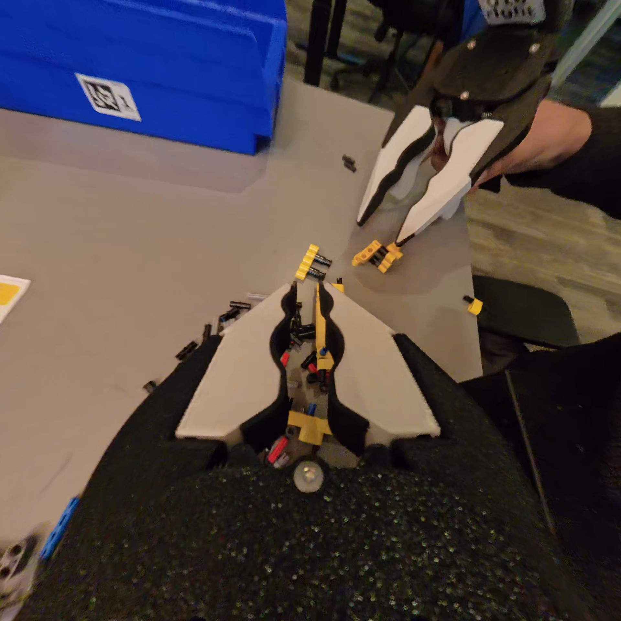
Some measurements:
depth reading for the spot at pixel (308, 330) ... 203 mm
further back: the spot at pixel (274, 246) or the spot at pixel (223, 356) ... the spot at pixel (274, 246)
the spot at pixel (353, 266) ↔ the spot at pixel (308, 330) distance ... 82 mm
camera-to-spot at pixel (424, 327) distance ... 230 mm
